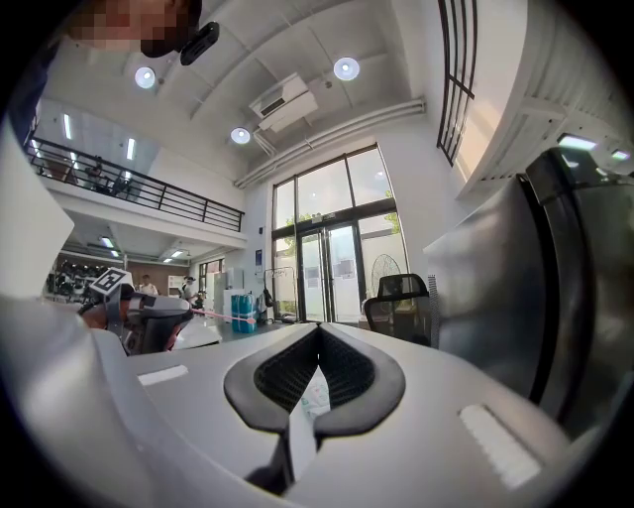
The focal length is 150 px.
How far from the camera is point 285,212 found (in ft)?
14.43

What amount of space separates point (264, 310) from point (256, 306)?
32.1 cm

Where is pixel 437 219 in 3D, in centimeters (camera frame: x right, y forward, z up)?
(213.3, 227.0, 56.2)

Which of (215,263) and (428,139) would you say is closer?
(428,139)

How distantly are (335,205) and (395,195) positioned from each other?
1460 millimetres

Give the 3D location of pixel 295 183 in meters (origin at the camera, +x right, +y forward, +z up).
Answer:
(-0.735, 4.365, 2.097)

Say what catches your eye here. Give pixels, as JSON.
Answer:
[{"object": "thin pink stick", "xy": [212, 314]}]

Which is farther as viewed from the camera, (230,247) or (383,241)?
(230,247)

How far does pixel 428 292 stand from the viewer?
86.4cm

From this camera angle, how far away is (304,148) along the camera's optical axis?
3636 mm

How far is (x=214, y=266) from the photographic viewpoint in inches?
234.96

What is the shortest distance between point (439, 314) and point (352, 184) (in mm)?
3731

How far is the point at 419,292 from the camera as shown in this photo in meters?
0.89

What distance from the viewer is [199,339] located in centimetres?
88.4

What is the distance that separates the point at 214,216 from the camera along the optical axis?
4.08m

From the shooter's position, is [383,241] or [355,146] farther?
[355,146]

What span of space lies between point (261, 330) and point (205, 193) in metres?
4.34

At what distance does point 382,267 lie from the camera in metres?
2.90
